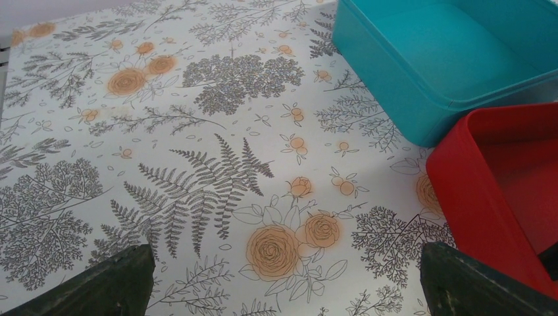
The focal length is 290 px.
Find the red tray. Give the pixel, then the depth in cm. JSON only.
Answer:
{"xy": [487, 198], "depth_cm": 18.0}

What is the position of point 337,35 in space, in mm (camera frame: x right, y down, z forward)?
(65, -137, 321)

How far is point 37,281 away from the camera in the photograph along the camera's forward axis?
0.664 ft

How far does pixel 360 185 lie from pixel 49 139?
0.950 feet

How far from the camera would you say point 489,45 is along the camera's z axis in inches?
12.99

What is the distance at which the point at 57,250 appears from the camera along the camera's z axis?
0.213 m

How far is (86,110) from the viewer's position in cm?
28.4

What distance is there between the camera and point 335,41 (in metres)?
0.329

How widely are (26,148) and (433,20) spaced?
1.527ft

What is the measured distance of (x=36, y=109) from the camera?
0.934ft

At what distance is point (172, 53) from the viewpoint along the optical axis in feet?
1.075

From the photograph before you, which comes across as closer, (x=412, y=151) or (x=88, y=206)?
(x=88, y=206)

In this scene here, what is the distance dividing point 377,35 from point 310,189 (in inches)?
6.00

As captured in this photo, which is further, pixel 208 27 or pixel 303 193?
pixel 208 27

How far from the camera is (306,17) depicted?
36.1 centimetres

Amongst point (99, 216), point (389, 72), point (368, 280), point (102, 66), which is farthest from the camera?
point (102, 66)

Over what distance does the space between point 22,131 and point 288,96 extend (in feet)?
0.852

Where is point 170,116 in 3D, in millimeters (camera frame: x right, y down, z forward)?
(-108, -40, 280)
